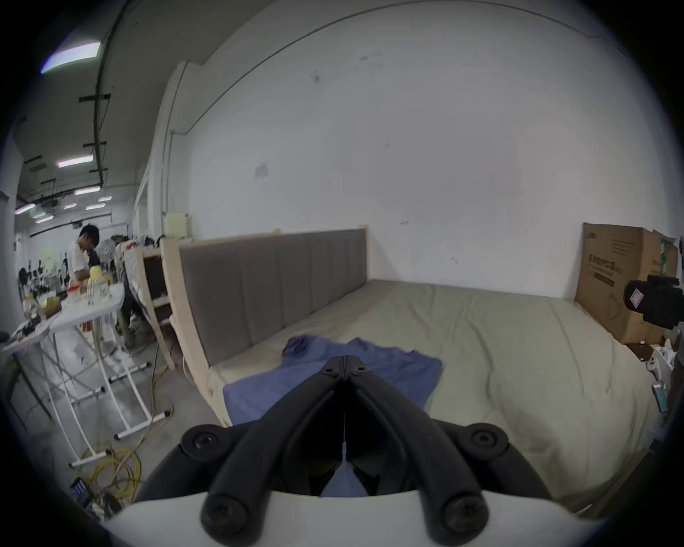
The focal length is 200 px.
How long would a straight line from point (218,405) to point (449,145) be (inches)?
Approx. 66.0 inches
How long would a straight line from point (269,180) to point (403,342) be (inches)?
Approx. 72.8 inches
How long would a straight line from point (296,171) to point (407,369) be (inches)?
Approx. 66.5 inches
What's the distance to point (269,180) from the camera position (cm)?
Approx. 175.5 centimetres
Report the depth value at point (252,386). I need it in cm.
Approx. 41.7 centimetres
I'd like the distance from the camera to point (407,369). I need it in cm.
Approx. 46.4 centimetres
